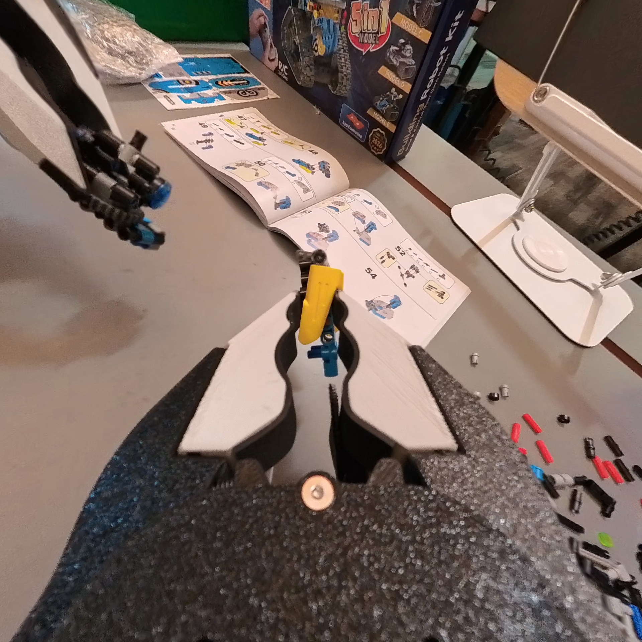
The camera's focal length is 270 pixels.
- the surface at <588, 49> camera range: 0.215 m
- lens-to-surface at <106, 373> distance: 0.169 m
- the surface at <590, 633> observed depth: 0.039 m
